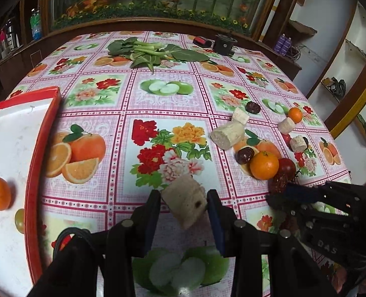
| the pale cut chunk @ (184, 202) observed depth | 9.9 centimeters |
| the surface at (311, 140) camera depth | 25.2 centimeters |
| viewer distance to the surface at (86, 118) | 17.4 centimeters |
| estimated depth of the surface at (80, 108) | 18.2 centimeters |
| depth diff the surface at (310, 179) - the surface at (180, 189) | 8.5 centimeters |
